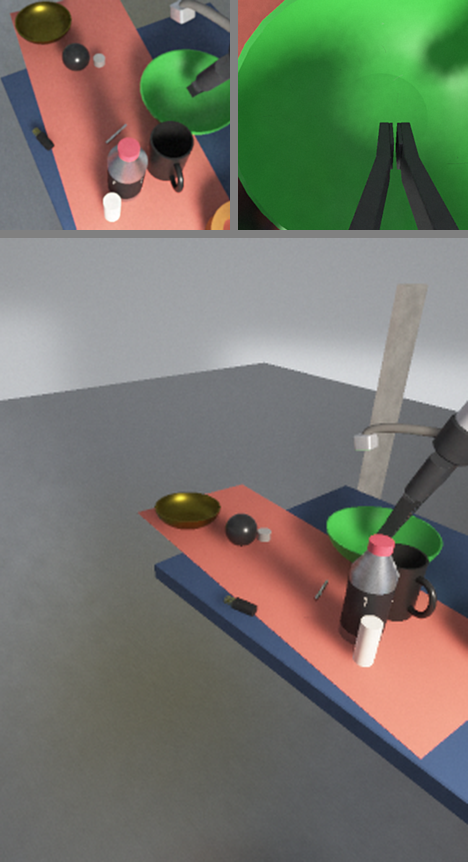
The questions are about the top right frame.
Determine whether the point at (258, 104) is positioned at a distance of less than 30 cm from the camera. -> Yes.
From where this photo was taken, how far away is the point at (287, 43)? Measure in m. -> 0.14 m.
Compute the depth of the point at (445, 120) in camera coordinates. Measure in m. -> 0.17 m.
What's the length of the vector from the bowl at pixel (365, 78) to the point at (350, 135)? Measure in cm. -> 5 cm.
